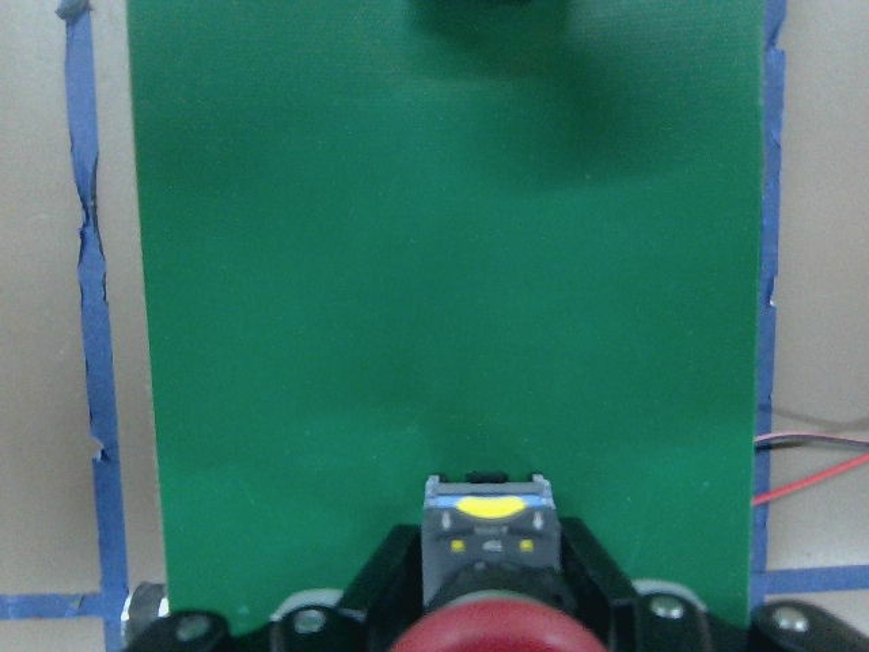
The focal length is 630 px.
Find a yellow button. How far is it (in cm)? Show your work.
Position in the image: (475, 505)
Edge pixels: (456, 507), (524, 507)
Size in the image = 524 - 456 = 68 px
Real size ~ 1.5 cm
Distance = focal length * real size / size in the image = 630 * 1.5 / 68 = 13.9 cm
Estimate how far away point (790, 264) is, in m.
0.223
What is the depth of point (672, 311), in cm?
15.3
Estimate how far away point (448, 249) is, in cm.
15.2
